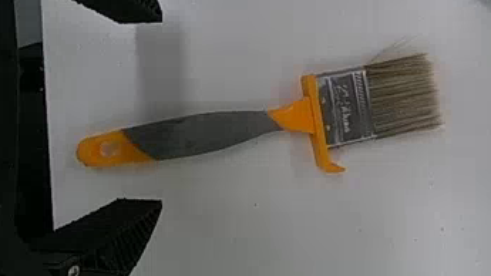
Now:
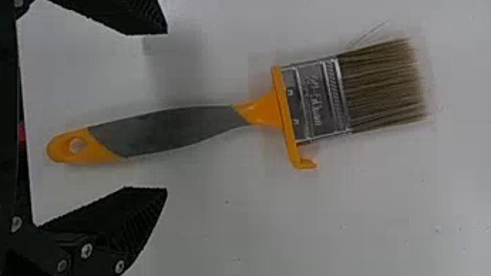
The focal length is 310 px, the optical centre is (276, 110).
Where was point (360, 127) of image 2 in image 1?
[384, 134]
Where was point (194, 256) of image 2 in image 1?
[221, 261]
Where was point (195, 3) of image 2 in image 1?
[230, 10]
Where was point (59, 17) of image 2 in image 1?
[90, 16]
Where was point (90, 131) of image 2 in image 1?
[125, 134]
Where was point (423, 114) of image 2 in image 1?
[438, 123]
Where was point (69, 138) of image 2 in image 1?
[100, 141]
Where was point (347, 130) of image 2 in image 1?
[373, 136]
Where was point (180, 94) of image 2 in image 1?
[212, 98]
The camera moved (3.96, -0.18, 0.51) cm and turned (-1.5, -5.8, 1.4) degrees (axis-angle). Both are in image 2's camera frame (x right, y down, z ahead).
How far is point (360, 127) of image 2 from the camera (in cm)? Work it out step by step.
Match in image 1: (384, 134)
Lens distortion: small
Corrected for the turn = (384, 134) rotated by (1.5, 5.8, -1.4) degrees = (421, 124)
Disparity in x = 421 - 360 = 61 px
Pixels from centre = 421 - 276 = 145 px
Depth = (focal length · move right - pixels from centre · move ahead) / disparity = (310 · 3.96 - 145 · 0.51) / 61 = (1227.6 - 73.95) / 61 = 1153.65 / 61 = 18.9 cm
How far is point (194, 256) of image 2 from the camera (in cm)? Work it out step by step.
Match in image 1: (221, 261)
Lens distortion: small
Corrected for the turn = (221, 261) rotated by (1.5, 5.8, -1.4) degrees = (257, 250)
Disparity in x = 257 - 194 = 63 px
Pixels from centre = 257 - 276 = -19 px
Depth = (focal length · move right - pixels from centre · move ahead) / disparity = (310 · 3.96 - (-19) · 0.51) / 63 = (1227.6 - (-9.69)) / 63 = 1237.29 / 63 = 19.6 cm
